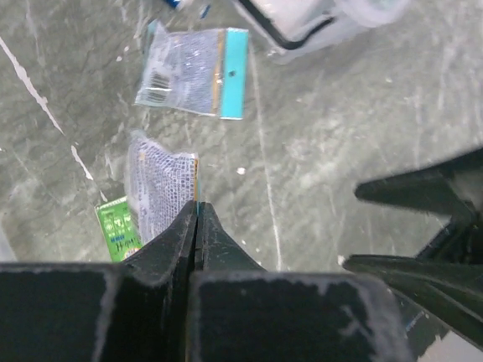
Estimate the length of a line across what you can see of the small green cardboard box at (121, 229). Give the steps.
Physical span ≈ 2.2 cm
Endpoints: (104, 235), (133, 225)
Span in the image = √((133 − 104)² + (235 − 225)²) = 31 px
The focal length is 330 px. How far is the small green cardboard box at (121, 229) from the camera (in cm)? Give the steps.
Distance = focal length × physical span ÷ span in the image = 330 × 2.2 ÷ 31 = 23.4 cm
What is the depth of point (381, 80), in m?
0.381
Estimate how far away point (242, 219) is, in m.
0.314
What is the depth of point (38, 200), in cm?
24.7
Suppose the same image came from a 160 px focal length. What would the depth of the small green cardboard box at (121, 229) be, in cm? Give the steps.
Distance = focal length × physical span ÷ span in the image = 160 × 2.2 ÷ 31 = 11.4 cm
